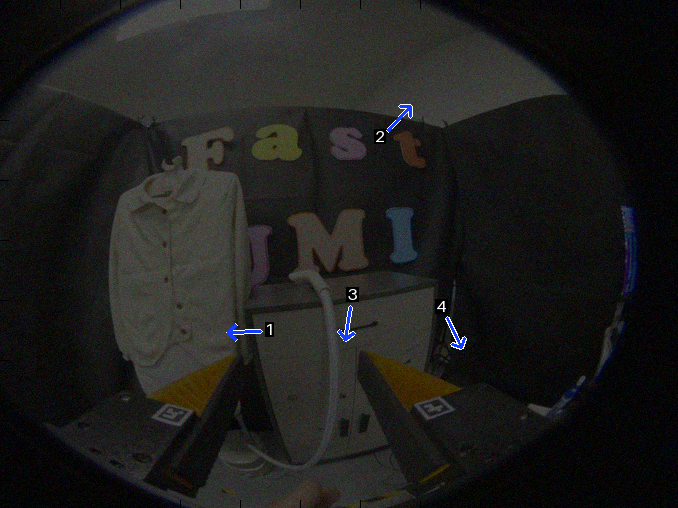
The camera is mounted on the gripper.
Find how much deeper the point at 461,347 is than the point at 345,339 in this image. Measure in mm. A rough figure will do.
Around 663 mm.
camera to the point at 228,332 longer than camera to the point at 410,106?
No.
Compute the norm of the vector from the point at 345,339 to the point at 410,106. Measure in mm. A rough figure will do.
Around 1941 mm.
